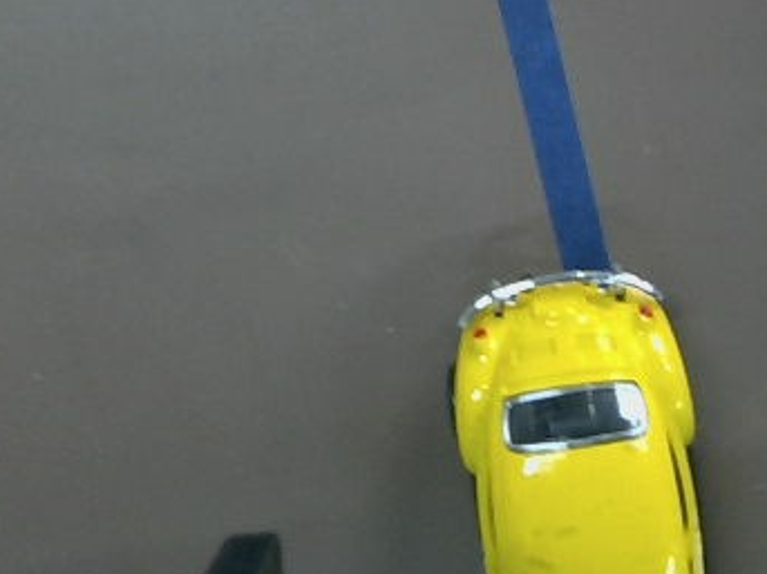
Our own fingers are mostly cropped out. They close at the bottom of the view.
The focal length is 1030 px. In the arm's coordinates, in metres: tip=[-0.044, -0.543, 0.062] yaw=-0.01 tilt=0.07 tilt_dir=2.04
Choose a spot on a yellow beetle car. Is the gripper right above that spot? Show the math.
Yellow beetle car: at (571, 405)
Spot straight below the gripper: (588, 502)
Offset right in the picture ~ -0.002 m
Offset up in the picture ~ 0.016 m
Picture right, in the arm's axes = (cos(yaw), sin(yaw)) = (cos(-0.01), sin(-0.01)) = (1.000, -0.010)
Picture up, in the arm's axes = (-sin(yaw), cos(yaw)) = (0.010, 1.000)
Move = offset right * picture right + offset up * picture up = -0.002 * (1.000, -0.010) + 0.016 * (0.010, 1.000) = (-0.002, 0.016) m
Goal = tip + move = (-0.044, -0.543) + (-0.002, 0.016) = (-0.046, -0.527) m
Distance to move = sqrt((-0.002)**2 + 0.016**2) = 0.016 m
Lined up (within 0.02 m)? 0.016 < 0.02, so yes
